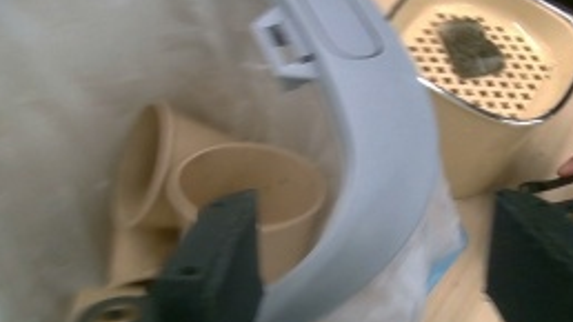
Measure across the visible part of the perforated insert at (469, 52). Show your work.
Actual size ≈ 11.1 cm
Opposite edges: (414, 25), (539, 87)
Size in pixels = √((539 - 414)² + (87 - 25)²) = 140 px
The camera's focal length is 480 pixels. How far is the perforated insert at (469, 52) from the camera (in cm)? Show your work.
Depth = focal length × actual size / size in pixels = 480 × 11.1 / 140 = 38.1 cm
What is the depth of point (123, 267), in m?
0.287
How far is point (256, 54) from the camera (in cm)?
24.5
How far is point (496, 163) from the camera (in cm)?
38.5
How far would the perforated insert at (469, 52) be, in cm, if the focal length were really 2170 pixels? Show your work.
Depth = focal length × actual size / size in pixels = 2170 × 11.1 / 140 = 172.1 cm
